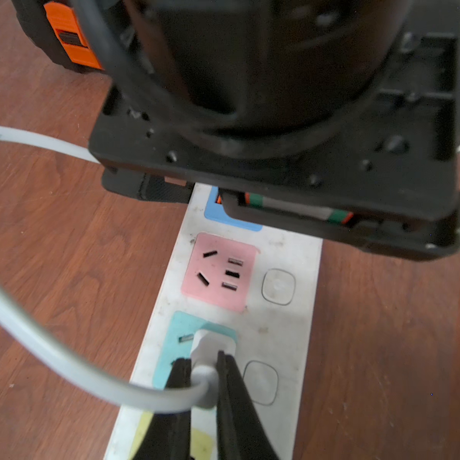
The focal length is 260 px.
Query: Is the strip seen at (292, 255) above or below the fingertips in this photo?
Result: above
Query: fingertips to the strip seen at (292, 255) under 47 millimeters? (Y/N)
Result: N
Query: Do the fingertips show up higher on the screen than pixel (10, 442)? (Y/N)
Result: Y
